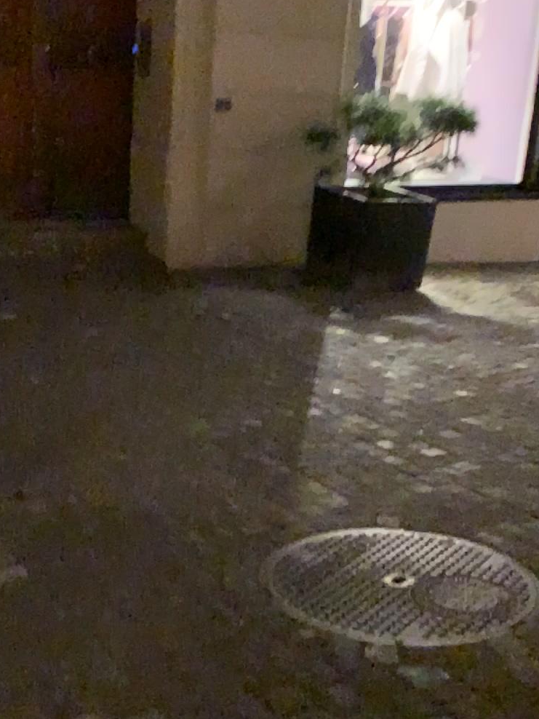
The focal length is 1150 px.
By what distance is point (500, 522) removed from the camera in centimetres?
332

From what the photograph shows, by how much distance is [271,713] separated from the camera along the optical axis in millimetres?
2265

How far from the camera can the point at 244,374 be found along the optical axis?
4.90 metres

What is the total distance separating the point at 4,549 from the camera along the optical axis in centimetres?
301

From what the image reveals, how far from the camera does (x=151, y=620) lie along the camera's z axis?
2.64 meters

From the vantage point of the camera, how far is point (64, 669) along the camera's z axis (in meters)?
2.39

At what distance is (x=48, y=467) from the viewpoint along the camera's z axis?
3654mm

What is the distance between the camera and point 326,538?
3.15 metres
